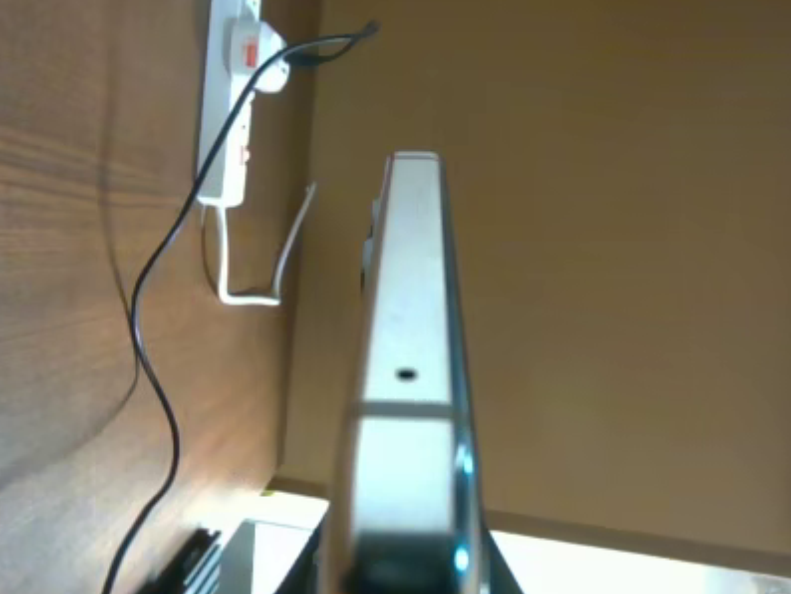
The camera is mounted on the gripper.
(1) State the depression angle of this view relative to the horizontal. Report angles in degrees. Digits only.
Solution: 4
